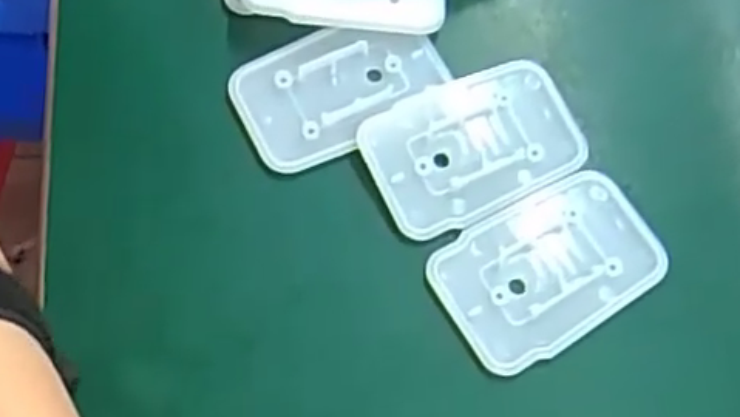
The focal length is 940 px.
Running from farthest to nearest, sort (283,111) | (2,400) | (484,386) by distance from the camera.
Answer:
(283,111)
(484,386)
(2,400)

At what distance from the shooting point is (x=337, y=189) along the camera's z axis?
0.298 metres

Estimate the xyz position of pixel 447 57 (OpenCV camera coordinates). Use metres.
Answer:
(0.026, -0.051, 0.316)

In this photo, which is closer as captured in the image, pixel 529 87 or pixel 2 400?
pixel 2 400

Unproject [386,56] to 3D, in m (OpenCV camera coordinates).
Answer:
(0.006, -0.051, 0.311)

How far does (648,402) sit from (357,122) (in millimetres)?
122

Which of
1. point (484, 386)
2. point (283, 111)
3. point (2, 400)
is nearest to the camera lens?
point (2, 400)

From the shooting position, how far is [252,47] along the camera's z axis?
311mm

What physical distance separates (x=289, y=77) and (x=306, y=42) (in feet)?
0.045

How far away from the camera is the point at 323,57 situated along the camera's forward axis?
1.012 ft

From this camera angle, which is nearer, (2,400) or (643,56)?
(2,400)

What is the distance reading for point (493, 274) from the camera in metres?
0.288

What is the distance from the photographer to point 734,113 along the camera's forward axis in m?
0.310

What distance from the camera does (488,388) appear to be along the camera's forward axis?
276 millimetres

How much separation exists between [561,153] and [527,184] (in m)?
0.016

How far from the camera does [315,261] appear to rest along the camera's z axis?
28.8 cm

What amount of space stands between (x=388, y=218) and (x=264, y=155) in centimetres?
4.5

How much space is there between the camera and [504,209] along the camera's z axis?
29.4 centimetres

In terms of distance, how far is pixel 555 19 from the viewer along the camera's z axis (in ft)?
1.061

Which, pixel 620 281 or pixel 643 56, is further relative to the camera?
pixel 643 56

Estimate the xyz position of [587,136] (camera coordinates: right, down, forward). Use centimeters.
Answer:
(7.1, -2.4, 30.8)

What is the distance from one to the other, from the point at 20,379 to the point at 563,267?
6.35 inches

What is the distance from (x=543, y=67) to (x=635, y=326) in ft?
0.296
